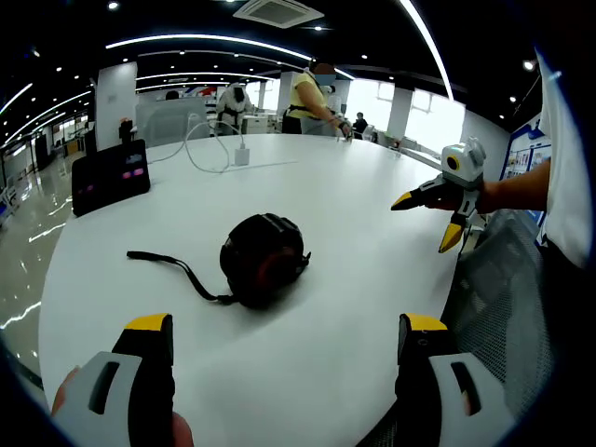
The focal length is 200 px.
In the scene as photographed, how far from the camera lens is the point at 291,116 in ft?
4.958

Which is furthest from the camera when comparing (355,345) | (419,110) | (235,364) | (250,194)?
(419,110)

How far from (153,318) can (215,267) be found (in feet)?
0.531

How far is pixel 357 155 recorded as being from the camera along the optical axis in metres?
1.030

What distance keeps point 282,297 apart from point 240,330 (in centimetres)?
6.4

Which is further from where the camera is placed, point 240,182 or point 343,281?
point 240,182

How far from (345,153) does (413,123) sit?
5.094 metres

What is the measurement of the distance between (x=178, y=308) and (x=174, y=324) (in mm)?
21

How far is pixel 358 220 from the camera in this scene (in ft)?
1.286

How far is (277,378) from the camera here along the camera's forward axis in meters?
0.141

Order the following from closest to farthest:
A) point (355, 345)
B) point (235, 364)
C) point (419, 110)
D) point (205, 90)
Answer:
1. point (235, 364)
2. point (355, 345)
3. point (419, 110)
4. point (205, 90)

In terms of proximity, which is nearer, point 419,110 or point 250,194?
point 250,194

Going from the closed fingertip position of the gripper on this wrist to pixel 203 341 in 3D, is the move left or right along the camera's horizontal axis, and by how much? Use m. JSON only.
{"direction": "left", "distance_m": 0.093}

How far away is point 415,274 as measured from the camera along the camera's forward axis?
0.891ft

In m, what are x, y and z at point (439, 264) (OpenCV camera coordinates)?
(0.281, 0.071, 0.298)

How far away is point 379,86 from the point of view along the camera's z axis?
4.509 m

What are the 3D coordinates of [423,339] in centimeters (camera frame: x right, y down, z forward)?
(6.2, 5.4, 6.8)

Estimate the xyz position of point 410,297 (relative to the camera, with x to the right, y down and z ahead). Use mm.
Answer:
(166, 99, 231)

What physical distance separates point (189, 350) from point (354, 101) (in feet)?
23.270

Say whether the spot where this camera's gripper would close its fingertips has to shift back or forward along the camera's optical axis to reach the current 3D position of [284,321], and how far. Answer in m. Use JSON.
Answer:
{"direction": "forward", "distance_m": 0.078}

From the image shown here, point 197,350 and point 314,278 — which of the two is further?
point 314,278

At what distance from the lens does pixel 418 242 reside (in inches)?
13.85

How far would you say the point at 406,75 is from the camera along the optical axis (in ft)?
11.592

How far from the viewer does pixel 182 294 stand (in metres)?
0.197

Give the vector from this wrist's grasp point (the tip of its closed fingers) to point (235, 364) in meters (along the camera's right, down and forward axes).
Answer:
(-0.057, 0.070, 0.031)

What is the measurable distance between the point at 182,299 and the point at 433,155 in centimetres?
567.8

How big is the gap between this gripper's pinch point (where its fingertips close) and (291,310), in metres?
0.098
